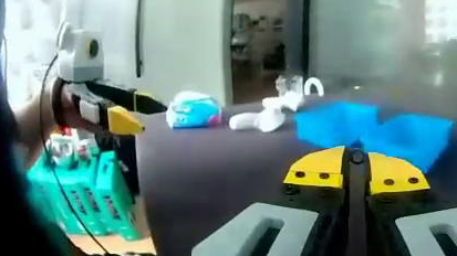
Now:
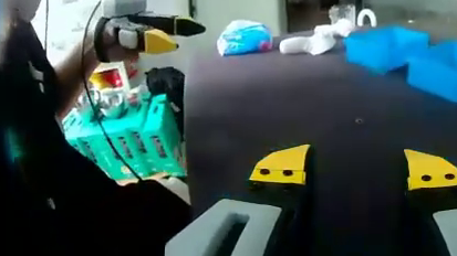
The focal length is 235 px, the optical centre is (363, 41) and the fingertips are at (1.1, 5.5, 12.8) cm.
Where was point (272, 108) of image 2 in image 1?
[232, 196]
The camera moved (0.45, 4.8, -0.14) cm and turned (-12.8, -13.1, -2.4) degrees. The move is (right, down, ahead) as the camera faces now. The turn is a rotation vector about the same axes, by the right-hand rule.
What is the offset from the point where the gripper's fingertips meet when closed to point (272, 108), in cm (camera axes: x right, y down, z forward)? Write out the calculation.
Same point in image 1: (232, 196)
Lens distortion: too large to triangulate
Depth by eye ≈ 30.8 cm
Right of the camera ≈ -12.9 cm
Down from the camera ≈ 9.6 cm
Offset = (right, down, depth) − fingertips = (-12.9, 9.6, 30.8) − (1.1, 5.5, 12.8) = (-14.0, 4.1, 18.0) cm
If I closed now, would that point be between the fingertips? no
